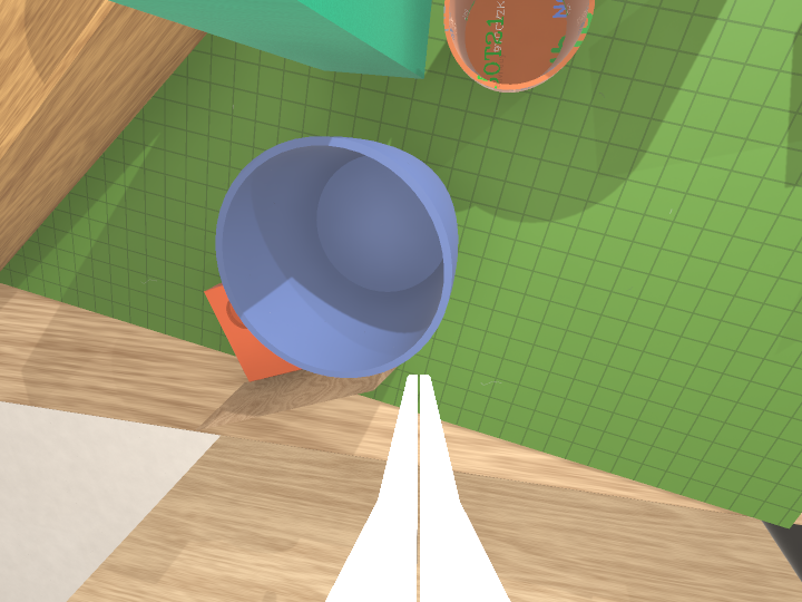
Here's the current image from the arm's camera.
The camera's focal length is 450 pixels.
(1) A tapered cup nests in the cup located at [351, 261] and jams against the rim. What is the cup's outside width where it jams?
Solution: 8.3 cm
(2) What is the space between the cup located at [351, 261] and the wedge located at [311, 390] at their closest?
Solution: 2.6 cm
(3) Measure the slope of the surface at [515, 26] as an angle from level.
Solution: 0°
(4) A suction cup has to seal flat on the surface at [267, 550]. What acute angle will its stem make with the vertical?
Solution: 90°
